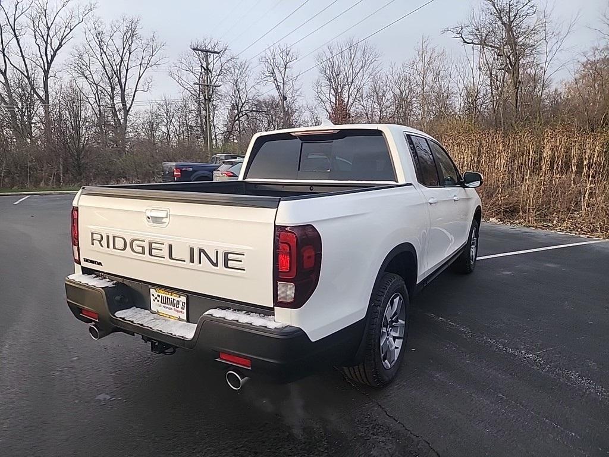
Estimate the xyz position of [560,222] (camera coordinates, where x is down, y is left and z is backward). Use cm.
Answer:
(-14, -613, -1048)

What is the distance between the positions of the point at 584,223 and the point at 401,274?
28.0 ft

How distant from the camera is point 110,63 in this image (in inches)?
1606

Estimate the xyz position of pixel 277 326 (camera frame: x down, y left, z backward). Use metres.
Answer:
(0.50, 0.14, -2.25)

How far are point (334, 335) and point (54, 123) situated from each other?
88.1 ft

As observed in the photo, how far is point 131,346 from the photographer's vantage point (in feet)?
12.4

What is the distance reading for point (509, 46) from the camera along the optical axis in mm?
19234

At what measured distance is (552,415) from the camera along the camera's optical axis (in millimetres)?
2775

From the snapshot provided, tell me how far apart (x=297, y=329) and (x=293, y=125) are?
39.6 meters

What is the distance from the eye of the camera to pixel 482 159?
13.1 m

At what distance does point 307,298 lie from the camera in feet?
7.48

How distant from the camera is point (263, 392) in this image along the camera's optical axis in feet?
9.96

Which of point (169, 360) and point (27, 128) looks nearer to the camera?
point (169, 360)

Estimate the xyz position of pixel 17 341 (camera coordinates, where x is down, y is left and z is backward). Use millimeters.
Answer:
(988, 2516, -3840)

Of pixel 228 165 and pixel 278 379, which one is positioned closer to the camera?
pixel 278 379

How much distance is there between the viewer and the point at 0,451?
7.89 feet

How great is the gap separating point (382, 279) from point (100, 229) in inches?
76.8

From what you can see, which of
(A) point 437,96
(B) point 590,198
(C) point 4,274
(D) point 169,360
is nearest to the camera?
(D) point 169,360

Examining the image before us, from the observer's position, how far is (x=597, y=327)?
13.9 ft

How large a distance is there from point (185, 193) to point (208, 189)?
1.83 meters

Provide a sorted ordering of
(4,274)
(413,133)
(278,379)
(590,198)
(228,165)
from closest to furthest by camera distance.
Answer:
(278,379), (413,133), (4,274), (590,198), (228,165)

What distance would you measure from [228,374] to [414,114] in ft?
78.4

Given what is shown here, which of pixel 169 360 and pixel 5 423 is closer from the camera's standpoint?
pixel 5 423
